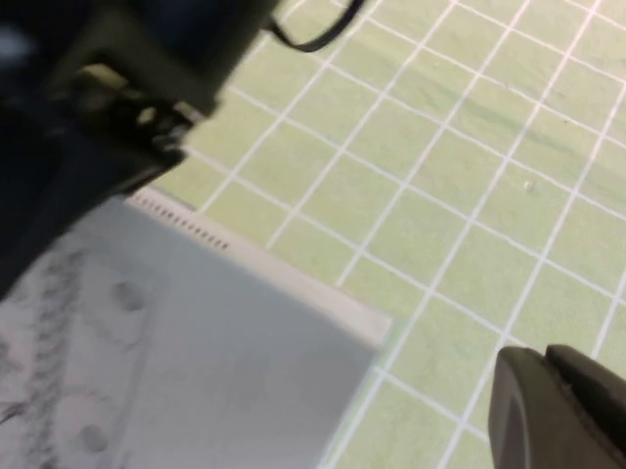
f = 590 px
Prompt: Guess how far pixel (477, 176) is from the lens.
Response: The depth is 36.6 centimeters.

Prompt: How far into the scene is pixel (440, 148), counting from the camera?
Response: I'd say 37.7 centimeters.

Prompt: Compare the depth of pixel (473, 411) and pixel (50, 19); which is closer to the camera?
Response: That would be pixel (50, 19).

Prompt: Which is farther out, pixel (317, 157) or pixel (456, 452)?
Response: That's pixel (317, 157).

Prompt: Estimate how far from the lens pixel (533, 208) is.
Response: About 35.6 centimeters.

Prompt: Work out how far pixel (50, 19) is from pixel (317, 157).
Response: Just about 24.5 centimeters.

